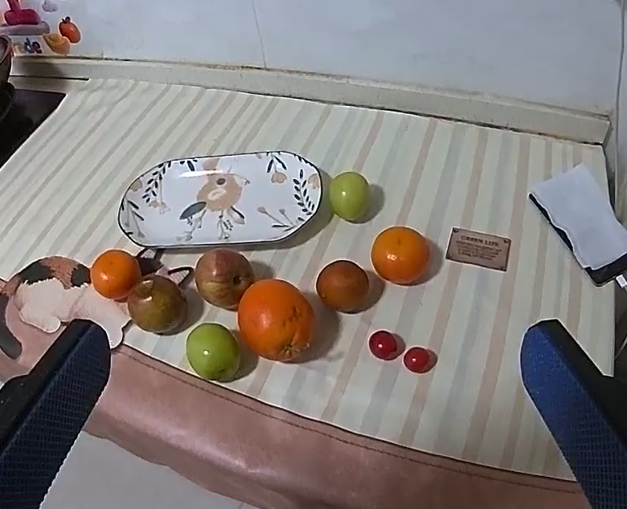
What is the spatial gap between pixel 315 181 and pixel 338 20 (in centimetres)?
24.4

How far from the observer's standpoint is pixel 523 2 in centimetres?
53.4

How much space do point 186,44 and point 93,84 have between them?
0.847 ft

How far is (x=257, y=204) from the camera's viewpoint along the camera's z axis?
0.65 meters

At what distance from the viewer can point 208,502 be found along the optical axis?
113.1 cm

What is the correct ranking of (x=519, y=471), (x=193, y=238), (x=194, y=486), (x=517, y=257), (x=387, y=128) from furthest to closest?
(x=194, y=486)
(x=387, y=128)
(x=193, y=238)
(x=517, y=257)
(x=519, y=471)

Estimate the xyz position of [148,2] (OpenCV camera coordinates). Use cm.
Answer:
(-28.5, -42.1, 73.6)

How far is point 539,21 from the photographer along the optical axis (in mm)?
547

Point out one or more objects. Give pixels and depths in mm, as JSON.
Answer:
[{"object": "small card", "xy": [480, 245], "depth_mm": 576}, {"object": "empty oval flowered plate", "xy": [223, 197], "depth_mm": 663}, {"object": "cloth", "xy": [584, 219], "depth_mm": 554}]

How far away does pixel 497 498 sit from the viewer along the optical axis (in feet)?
1.33

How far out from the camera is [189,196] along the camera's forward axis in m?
0.67

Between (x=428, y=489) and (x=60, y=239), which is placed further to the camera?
(x=60, y=239)

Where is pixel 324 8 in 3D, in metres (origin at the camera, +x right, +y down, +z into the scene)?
(0.016, -0.348, 0.649)

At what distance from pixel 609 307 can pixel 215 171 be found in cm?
54.4

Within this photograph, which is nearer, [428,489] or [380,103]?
[428,489]

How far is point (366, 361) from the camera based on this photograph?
509 mm

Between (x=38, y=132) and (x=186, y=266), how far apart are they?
0.49 m

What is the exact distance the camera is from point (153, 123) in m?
0.80
